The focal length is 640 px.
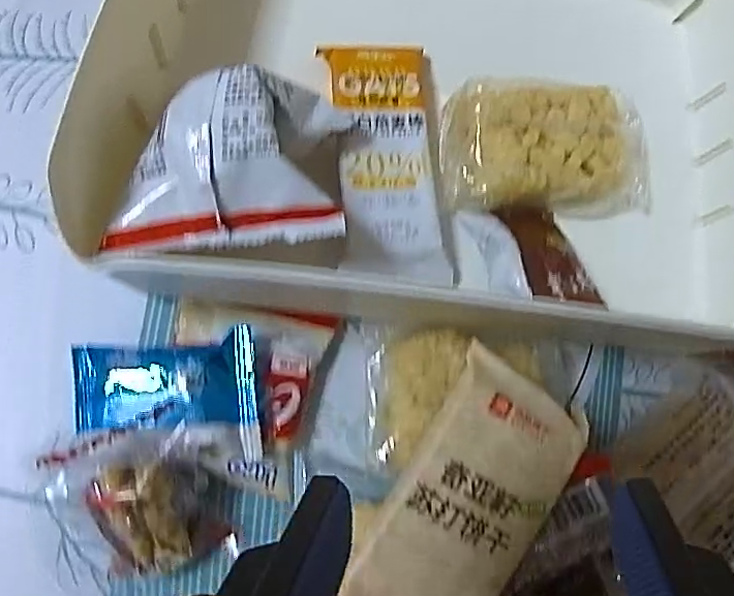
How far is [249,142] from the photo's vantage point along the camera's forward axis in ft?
0.74

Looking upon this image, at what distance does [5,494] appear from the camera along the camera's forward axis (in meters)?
0.25

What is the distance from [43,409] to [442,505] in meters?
0.18

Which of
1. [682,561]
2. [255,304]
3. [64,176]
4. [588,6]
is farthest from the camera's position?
[588,6]

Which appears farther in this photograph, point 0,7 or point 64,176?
point 0,7

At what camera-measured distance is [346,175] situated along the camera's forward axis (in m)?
0.28

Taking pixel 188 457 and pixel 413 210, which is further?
pixel 413 210

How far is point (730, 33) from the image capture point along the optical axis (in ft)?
1.00

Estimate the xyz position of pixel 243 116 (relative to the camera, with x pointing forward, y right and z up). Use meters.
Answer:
(0.225, -0.047, 0.066)

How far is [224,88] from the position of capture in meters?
0.23

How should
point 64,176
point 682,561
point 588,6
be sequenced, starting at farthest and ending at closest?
point 588,6 > point 64,176 > point 682,561

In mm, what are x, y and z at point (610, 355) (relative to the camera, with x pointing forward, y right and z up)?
(303, 122, -29)

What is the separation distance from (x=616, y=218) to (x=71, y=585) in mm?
326

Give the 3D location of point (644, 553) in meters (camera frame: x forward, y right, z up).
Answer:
(0.090, 0.044, -0.041)

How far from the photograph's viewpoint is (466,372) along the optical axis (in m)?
0.25

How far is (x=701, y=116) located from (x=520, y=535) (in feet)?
0.87

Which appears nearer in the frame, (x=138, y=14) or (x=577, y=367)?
(x=138, y=14)

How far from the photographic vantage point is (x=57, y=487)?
0.795ft

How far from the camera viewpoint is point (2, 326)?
0.27m

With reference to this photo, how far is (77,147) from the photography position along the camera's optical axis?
21.4 centimetres

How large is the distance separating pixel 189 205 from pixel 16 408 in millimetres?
132

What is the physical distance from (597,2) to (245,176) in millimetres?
259

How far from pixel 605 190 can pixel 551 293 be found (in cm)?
6.4
